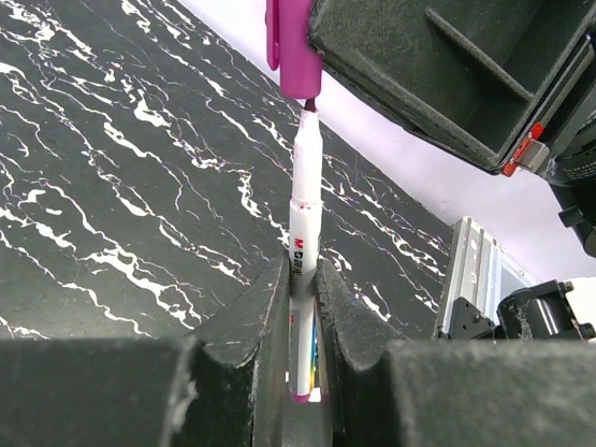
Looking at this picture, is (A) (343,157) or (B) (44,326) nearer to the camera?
(B) (44,326)

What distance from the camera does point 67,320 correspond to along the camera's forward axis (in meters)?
0.30

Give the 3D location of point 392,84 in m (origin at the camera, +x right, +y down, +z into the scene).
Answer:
(0.026, -0.037, 0.112)

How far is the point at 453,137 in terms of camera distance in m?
0.13

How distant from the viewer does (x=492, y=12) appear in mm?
123

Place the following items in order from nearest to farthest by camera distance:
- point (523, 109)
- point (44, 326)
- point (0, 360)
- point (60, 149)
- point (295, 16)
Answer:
point (0, 360) → point (295, 16) → point (523, 109) → point (44, 326) → point (60, 149)

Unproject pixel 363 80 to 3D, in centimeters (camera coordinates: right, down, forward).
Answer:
(1.7, -3.8, 11.0)

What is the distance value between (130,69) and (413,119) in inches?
18.00

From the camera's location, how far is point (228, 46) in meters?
0.63

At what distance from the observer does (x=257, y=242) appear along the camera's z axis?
0.44 m

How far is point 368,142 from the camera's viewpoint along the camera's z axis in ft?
2.23

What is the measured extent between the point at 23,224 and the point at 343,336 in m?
0.33

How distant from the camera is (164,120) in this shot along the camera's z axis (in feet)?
1.54

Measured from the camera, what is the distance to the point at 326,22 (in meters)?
0.10

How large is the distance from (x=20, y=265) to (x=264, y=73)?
0.45 m

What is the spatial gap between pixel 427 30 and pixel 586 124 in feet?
0.33

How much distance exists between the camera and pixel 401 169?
2.275 feet

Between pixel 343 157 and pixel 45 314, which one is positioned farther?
pixel 343 157

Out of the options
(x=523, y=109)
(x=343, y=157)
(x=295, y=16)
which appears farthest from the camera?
(x=343, y=157)

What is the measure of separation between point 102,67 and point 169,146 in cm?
12.3

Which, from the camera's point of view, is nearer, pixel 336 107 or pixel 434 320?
pixel 434 320

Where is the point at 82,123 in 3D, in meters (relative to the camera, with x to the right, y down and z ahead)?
(-0.210, -0.098, 0.409)

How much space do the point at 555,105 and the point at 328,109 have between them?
0.56m
